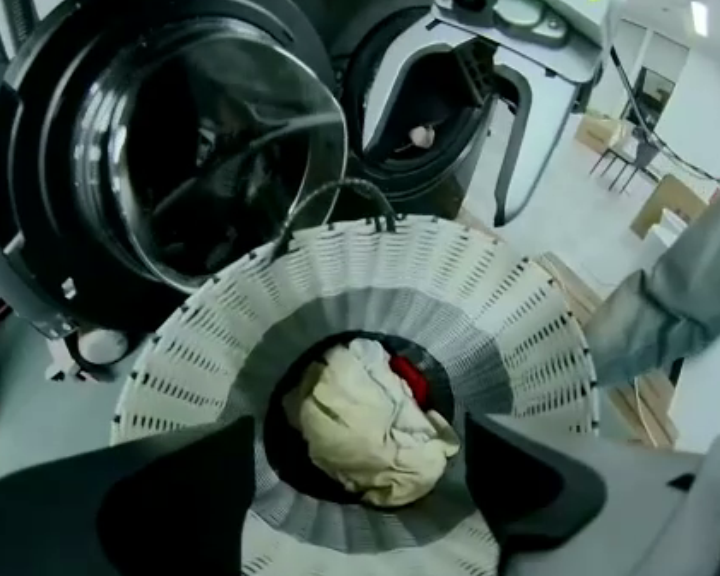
the crumpled cream garment @ (x=365, y=429) z-depth (cm) = 39.9
shallower of the spot at (x=428, y=364) and the spot at (x=296, y=342) = spot at (x=296, y=342)
estimated depth of the spot at (x=358, y=429) (cm) = 40.3
the crumpled cream garment @ (x=365, y=429) to the spot at (x=428, y=364) straight line (cm) = 18.9
